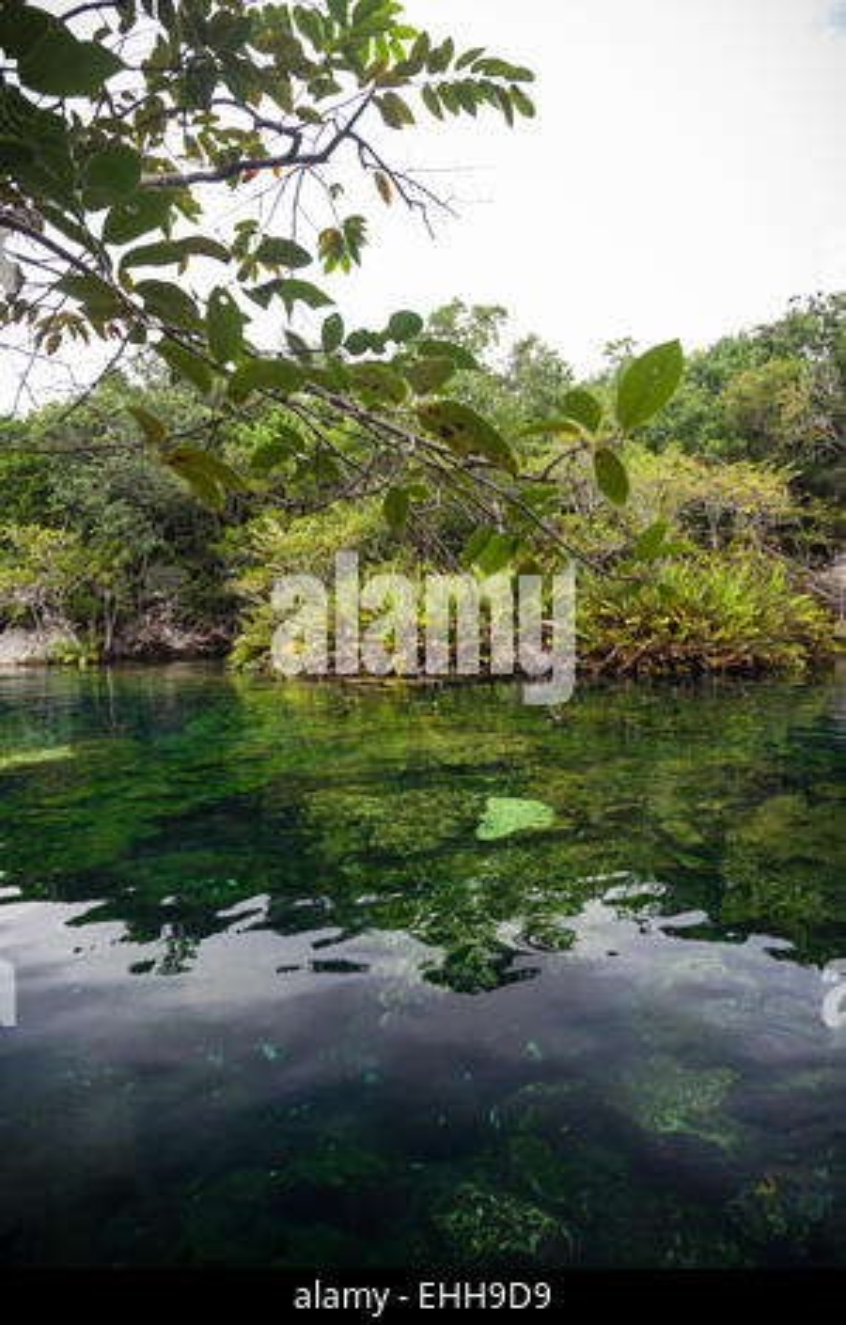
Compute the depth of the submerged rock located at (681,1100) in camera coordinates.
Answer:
The submerged rock located at (681,1100) sits about 357 cm away.
